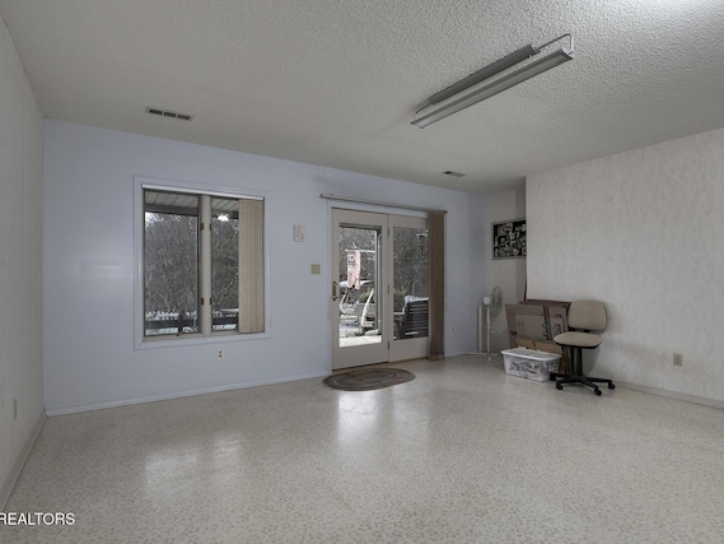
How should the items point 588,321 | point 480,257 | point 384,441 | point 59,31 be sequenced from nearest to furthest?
point 59,31
point 384,441
point 588,321
point 480,257

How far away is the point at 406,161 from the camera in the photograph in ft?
16.4

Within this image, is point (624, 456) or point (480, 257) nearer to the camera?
point (624, 456)

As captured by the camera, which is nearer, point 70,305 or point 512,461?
point 512,461

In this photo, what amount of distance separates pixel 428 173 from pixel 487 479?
13.4 feet

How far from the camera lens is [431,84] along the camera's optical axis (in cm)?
303

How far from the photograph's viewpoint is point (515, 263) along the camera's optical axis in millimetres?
6445

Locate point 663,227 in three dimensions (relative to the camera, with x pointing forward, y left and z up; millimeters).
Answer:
(4292, -3183, 470)

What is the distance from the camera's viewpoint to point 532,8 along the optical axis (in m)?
2.18

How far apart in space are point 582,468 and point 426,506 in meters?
1.14

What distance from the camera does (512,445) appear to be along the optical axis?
9.80ft

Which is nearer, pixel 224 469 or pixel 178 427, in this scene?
pixel 224 469

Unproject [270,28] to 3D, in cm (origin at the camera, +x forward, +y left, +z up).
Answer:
(237, 53, 140)

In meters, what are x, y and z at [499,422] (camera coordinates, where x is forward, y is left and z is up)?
(3.48, -1.17, -1.28)

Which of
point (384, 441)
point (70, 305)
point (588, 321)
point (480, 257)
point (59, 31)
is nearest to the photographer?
point (59, 31)

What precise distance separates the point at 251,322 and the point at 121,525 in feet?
9.00

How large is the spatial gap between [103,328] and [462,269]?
16.3ft

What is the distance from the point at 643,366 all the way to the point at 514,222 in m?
2.79

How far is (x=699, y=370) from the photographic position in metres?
4.02

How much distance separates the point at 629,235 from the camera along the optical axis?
457 centimetres

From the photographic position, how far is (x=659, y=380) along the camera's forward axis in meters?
4.32

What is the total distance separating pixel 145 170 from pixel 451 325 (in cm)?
469

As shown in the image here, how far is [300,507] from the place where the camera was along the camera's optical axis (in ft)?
7.18
